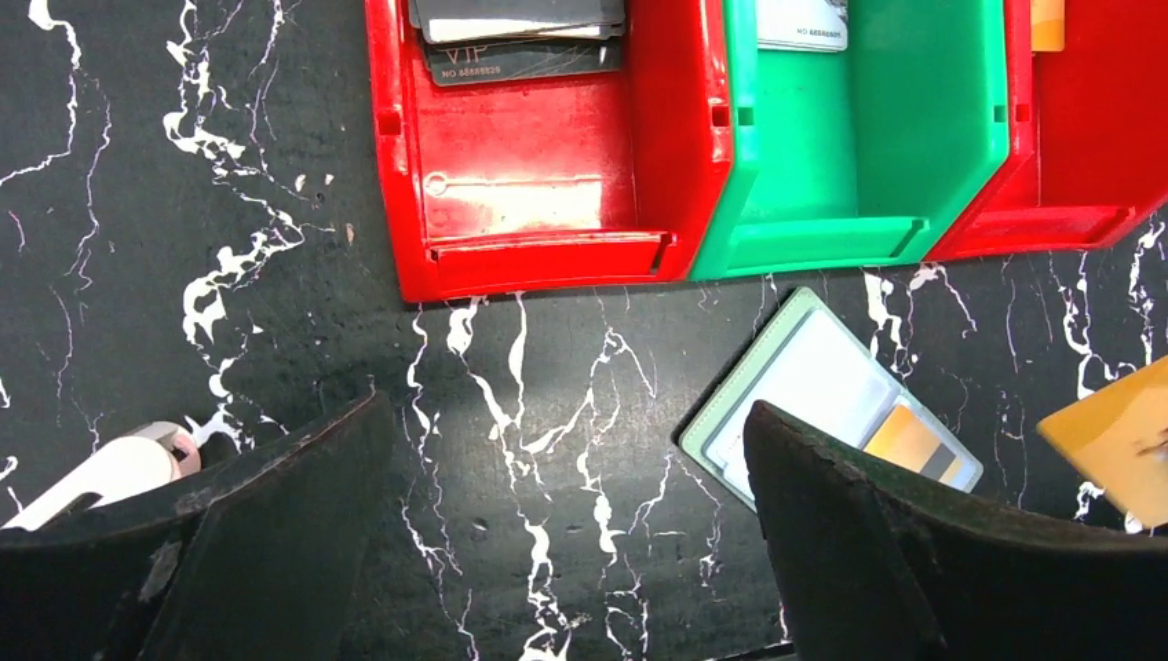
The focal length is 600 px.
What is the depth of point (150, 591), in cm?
6.5
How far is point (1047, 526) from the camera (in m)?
0.073
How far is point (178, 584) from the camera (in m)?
0.069
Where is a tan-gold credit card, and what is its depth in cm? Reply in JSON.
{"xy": [1109, 430], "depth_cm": 22.0}
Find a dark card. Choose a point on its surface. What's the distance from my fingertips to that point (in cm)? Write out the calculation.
Where the fingertips would meet: pixel (563, 407), depth ~ 14.9 cm
Dark card: pixel (473, 62), depth ~ 25.5 cm
Forward = object depth - fingertip depth = 25.5 - 14.9 = 10.6 cm
Right of the fingertips ~ -4.1 cm
Down from the fingertips ~ -13.5 cm
Total distance = sqrt(forward**2 + right**2 + down**2) = sqrt(10.6**2 + (-4.1)**2 + (-13.5)**2) = 17.6 cm
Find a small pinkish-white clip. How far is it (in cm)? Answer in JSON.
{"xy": [143, 460], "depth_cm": 22.1}
